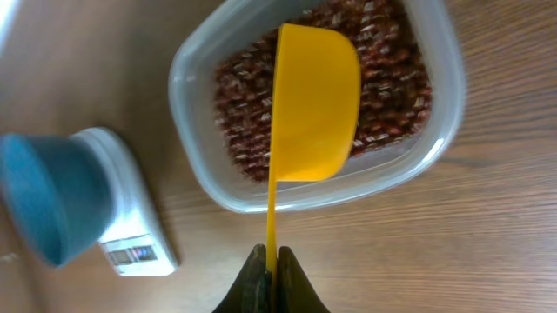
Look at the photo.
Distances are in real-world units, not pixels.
Pixel 317,63 from pixel 414,298, distance?
=> 194 millimeters
how much further is pixel 481,275 than pixel 317,63 from the cam
=> 72 millimeters
Is the gap between the camera and pixel 485,27 smaller than 300 millimeters?
=> yep
How much further from the camera does pixel 134,85 appear to be than pixel 414,298?
=> 132 millimeters
What's the depth of pixel 521,291 in this frame?
=> 170 millimeters
Tell me how far into the scene pixel 157,190 sits, measured from the camera.
=> 363 millimeters
